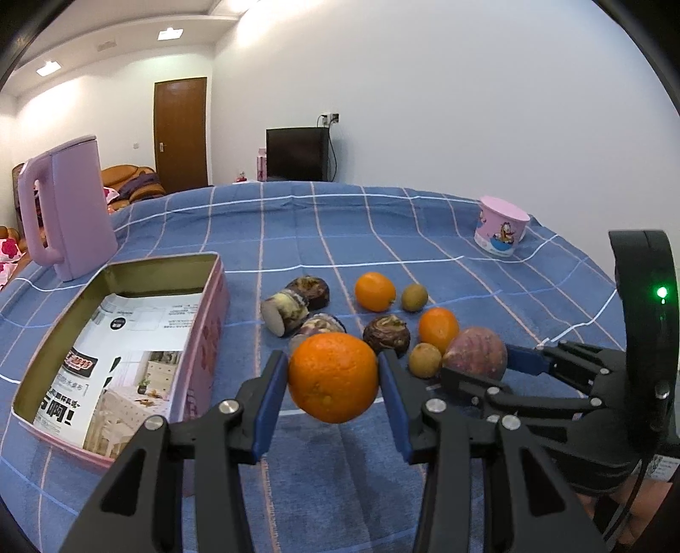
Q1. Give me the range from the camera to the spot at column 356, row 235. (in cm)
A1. The camera is 40 cm from the spot at column 356, row 235.

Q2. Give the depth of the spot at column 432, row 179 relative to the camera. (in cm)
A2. Its depth is about 114 cm.

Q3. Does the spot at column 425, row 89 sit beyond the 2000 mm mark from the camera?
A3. No.

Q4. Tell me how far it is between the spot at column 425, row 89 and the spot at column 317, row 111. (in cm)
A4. 89 cm or so.

